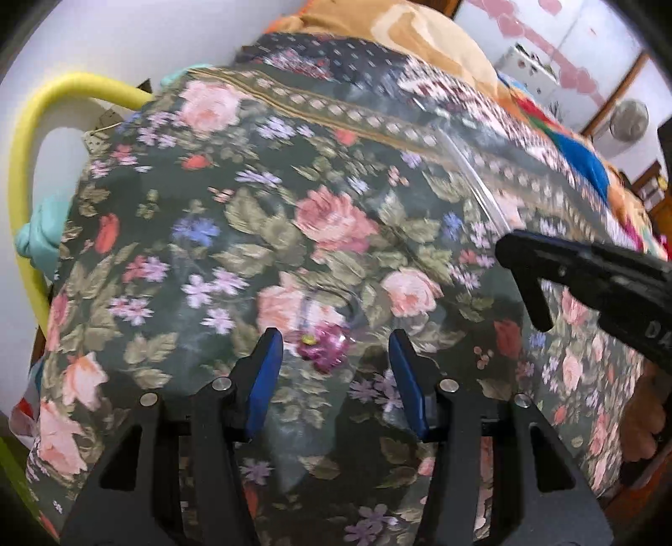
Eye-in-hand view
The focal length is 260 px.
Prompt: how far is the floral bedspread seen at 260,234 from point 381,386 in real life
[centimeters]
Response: Approx. 10.0 cm.

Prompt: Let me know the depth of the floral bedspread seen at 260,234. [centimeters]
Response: Approx. 13.0 cm.

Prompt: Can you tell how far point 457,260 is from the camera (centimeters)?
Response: Approx. 16.9 cm.

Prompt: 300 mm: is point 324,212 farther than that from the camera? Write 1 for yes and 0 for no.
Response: 0

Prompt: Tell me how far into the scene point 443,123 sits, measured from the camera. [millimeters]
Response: Approx. 209 mm.

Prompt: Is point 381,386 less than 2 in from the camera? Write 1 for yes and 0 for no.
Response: 0

